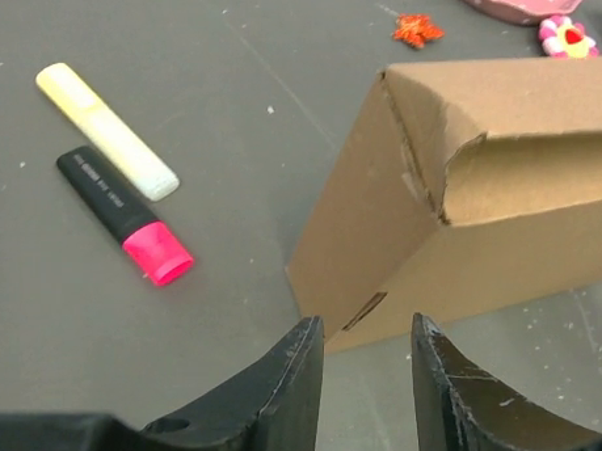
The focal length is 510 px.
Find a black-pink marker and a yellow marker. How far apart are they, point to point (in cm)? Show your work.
Black-pink marker: at (143, 236), depth ~ 29.8 cm
Yellow marker: at (64, 88), depth ~ 32.7 cm
Difference across the image ~ 11.7 cm
Depth difference = 32.7 - 29.8 = 2.9 cm
Total distance = sqrt(difference across the image**2 + depth difference**2) = sqrt(11.7**2 + 2.9**2) = 12.1 cm
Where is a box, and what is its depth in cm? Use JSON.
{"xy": [502, 182], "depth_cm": 19.1}
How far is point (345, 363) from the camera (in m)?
0.316
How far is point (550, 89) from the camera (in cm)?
18.3
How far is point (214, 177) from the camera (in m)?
0.347
